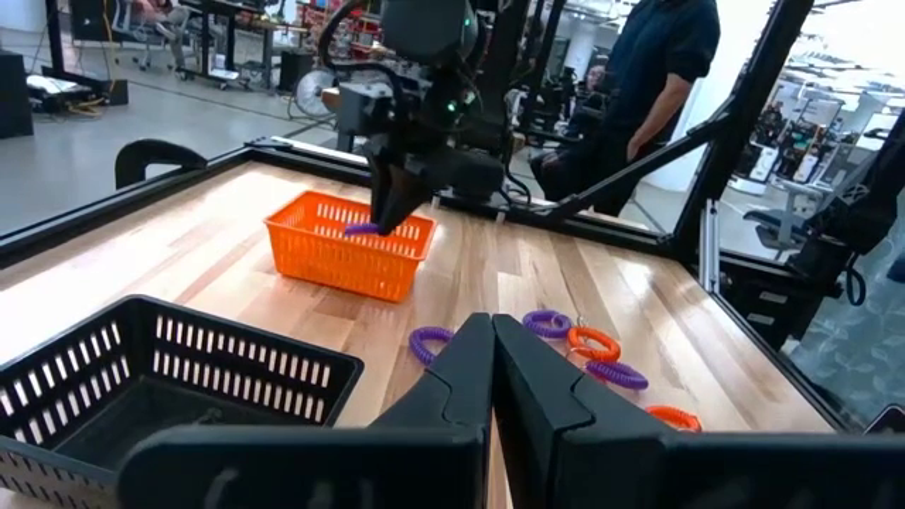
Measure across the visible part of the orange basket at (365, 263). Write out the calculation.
True span ~ 14.2 cm
Edge pixels: (267, 226), (419, 262)
Span in pixels = sqrt((419 - 267)**2 + (262 - 226)**2) = 156 px
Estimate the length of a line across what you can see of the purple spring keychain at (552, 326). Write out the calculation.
True span ~ 4.3 cm
Edge pixels: (528, 314), (566, 333)
Span in pixels = sqrt((566 - 528)**2 + (333 - 314)**2) = 42 px
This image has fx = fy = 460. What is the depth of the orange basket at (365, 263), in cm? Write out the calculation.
Depth = focal length * true span / span in pixels = 460 * 14.2 / 156 = 41.9 cm
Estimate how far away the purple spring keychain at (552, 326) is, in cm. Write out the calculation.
Depth = focal length * true span / span in pixels = 460 * 4.3 / 42 = 47.1 cm
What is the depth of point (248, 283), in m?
0.42
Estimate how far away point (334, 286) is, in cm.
44.8
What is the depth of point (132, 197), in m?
0.50
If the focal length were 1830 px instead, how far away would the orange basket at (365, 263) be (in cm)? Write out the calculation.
Depth = focal length * true span / span in pixels = 1830 * 14.2 / 156 = 166.6 cm
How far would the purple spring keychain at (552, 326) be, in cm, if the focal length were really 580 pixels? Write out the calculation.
Depth = focal length * true span / span in pixels = 580 * 4.3 / 42 = 59.4 cm
